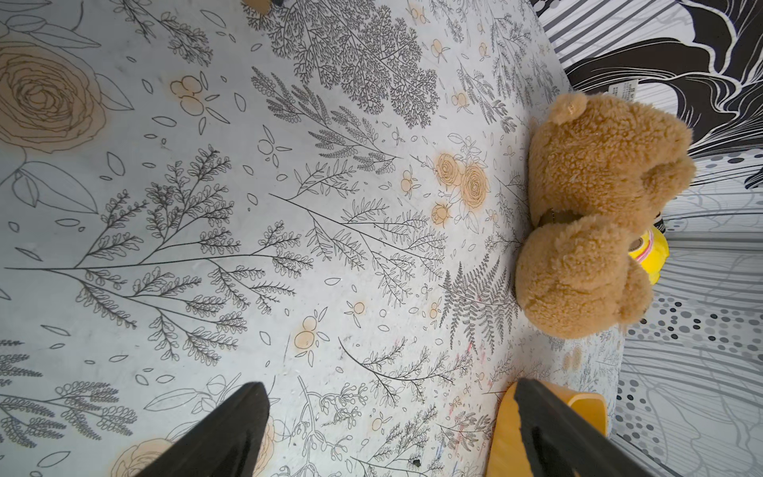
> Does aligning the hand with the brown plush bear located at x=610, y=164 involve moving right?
Yes
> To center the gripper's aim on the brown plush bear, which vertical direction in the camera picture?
Up
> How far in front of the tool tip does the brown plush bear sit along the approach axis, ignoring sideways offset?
19.5 cm
